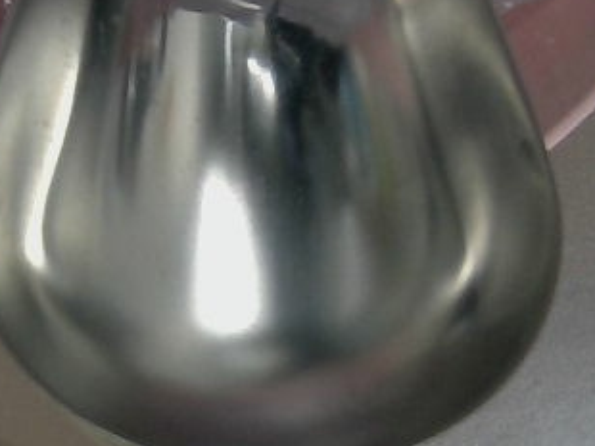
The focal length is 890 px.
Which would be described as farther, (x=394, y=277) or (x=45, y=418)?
(x=45, y=418)

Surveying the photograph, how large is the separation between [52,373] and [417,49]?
68 millimetres

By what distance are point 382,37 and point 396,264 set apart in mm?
34

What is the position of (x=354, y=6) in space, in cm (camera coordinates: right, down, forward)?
(0.8, -3.1, 13.2)

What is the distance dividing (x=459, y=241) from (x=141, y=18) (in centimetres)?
5.4

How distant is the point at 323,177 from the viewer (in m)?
0.12

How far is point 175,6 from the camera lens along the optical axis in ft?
0.42

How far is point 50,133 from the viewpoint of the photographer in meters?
0.12

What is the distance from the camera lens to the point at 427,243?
121 millimetres

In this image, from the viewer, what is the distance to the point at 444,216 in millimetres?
123

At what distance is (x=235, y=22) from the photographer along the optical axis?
0.13 metres

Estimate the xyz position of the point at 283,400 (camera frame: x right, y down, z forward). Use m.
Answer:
(-0.002, 0.022, 0.111)

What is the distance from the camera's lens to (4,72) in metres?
0.12

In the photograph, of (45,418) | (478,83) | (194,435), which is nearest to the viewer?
(194,435)

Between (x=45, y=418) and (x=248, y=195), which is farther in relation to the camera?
(x=45, y=418)

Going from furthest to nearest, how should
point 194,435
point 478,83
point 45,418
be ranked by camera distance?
point 45,418 > point 478,83 > point 194,435

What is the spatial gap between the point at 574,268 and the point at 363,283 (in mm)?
252

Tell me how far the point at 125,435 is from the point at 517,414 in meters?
0.30

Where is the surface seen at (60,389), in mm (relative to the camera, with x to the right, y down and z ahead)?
(-31, 22, 113)

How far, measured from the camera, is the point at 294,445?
10.9cm

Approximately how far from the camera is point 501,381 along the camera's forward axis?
0.13 meters

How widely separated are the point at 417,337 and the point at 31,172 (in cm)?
5.6
